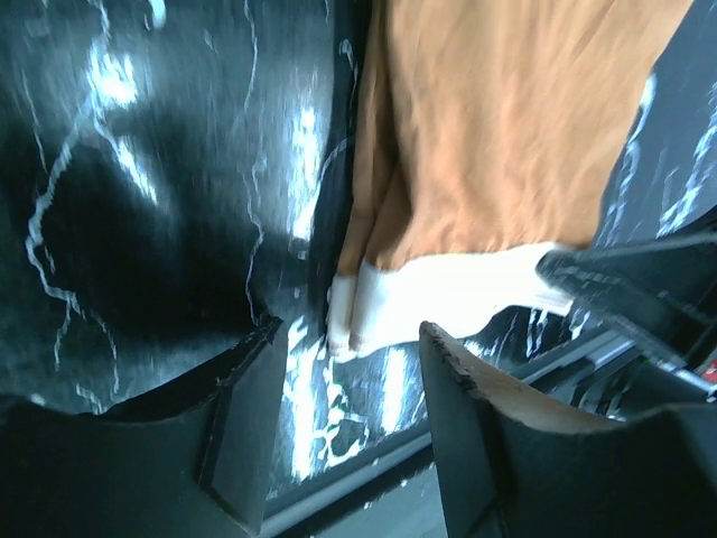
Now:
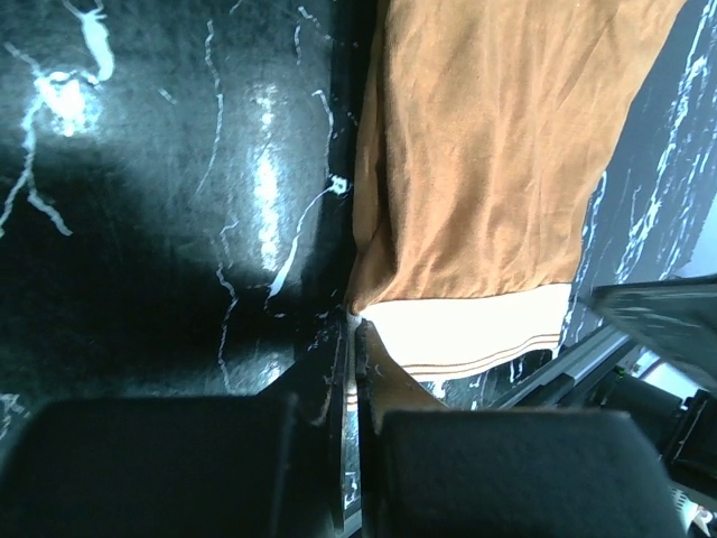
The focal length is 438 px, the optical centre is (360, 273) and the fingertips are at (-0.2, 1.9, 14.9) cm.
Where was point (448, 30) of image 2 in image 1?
out of view
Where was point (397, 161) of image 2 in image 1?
[404, 115]
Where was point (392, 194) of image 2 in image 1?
[402, 148]
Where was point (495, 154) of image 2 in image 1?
[501, 111]
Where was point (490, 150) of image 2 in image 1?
[496, 108]
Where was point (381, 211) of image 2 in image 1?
[388, 166]
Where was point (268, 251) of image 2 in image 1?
[292, 193]
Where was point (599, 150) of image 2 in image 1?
[616, 113]
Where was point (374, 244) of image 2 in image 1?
[389, 200]
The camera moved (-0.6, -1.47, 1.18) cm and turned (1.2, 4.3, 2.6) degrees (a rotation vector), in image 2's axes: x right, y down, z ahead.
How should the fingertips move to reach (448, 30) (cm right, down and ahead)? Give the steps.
Match in image 1: out of view, so can't triangulate
Estimated depth ~ 13.2 cm
Right of the camera = (x - centre x) * depth / focal length = (448 - 360) * 13.2 / 438 = 2.7 cm
Down from the camera = (y - centre y) * depth / focal length = (30 - 273) * 13.2 / 438 = -7.3 cm
Offset = (right, down, depth) - fingertips = (2.7, -7.3, 13.2) - (-0.2, 1.9, 14.9) = (2.9, -9.2, -1.7) cm
Between the fingers? no
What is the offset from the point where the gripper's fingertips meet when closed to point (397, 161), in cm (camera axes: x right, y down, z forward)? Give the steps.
Match in image 1: (404, 115)
Lens distortion: small
Corrected for the turn = (404, 115) rotated by (-1.2, -4.3, -2.6) degrees = (364, 125)
Disparity in y = 125 - 161 = -36 px
Pixels from centre = 125 - 273 = -148 px
Depth = (focal length * move down - pixels from centre * move ahead) / disparity = (438 * (-1.47) - (-148) * 1.18) / (-36) = (-643.86 - (-174.64)) / (-36) = -469.22 / (-36) = 13.0 cm
Right of the camera = (x - centre x) * depth / focal length = (397 - 360) * 13.0 / 438 = 1.1 cm
Down from the camera = (y - centre y) * depth / focal length = (161 - 273) * 13.0 / 438 = -3.3 cm
Offset = (right, down, depth) - fingertips = (1.1, -3.3, 13.0) - (-0.2, 1.9, 14.9) = (1.3, -5.2, -1.9) cm
Between the fingers? no
